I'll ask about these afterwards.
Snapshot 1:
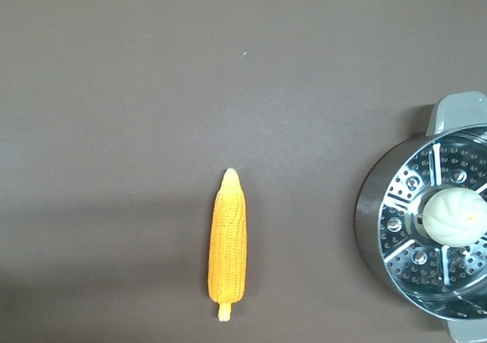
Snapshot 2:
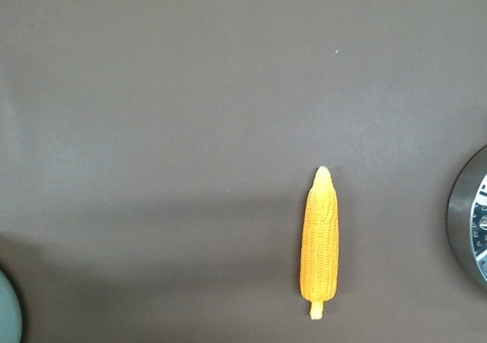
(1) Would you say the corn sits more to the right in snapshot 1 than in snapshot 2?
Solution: no
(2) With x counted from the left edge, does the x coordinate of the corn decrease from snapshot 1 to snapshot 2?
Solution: no
